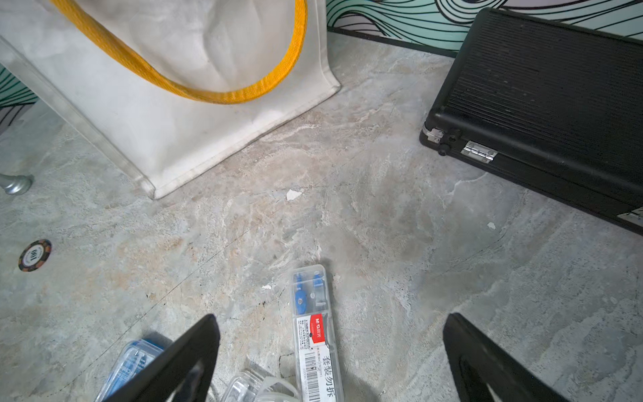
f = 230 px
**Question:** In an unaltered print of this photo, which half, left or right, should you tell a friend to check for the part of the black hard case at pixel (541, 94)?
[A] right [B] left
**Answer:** A

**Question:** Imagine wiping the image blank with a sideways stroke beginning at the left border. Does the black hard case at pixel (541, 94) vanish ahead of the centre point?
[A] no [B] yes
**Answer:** A

